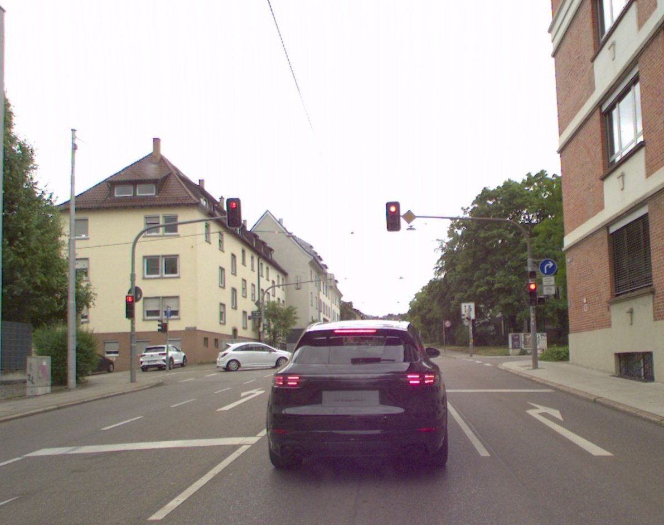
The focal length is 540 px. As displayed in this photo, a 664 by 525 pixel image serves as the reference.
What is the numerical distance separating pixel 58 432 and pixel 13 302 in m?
12.6

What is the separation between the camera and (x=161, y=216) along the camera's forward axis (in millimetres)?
40142

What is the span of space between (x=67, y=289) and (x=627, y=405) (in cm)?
1992

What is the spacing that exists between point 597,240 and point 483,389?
6.45 m

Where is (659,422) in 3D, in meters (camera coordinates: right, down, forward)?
(5.18, 2.47, 7.80)

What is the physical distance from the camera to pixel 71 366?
17.9 m

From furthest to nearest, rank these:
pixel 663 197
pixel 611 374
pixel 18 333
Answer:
pixel 18 333 → pixel 611 374 → pixel 663 197

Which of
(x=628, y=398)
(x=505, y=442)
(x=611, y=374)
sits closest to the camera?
(x=505, y=442)

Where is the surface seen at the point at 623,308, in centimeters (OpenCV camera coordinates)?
(812, 127, 1418)

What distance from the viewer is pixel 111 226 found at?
132 feet

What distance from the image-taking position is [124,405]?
13.7 meters

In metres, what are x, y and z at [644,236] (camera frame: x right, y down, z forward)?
(8.21, -0.67, 13.55)

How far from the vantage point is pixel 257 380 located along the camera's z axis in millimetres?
19262

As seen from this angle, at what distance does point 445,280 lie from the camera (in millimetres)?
52893

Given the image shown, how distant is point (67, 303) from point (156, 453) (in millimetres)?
16785

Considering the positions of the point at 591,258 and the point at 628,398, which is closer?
the point at 628,398

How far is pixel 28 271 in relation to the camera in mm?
20672

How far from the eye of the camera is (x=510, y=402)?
10.7m

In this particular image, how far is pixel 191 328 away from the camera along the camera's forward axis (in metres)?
38.4

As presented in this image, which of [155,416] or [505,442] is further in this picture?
[155,416]

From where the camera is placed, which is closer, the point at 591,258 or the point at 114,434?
the point at 114,434

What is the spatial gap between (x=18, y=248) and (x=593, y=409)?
780 inches

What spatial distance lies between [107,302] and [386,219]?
2684 centimetres
